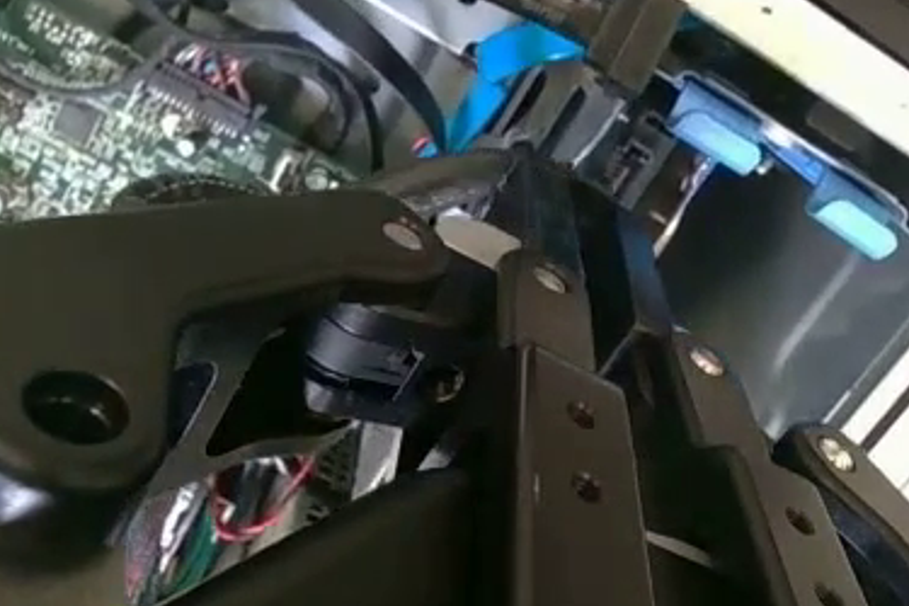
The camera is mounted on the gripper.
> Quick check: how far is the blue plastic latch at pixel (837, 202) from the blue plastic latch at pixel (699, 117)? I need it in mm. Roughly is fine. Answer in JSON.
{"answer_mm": 30}
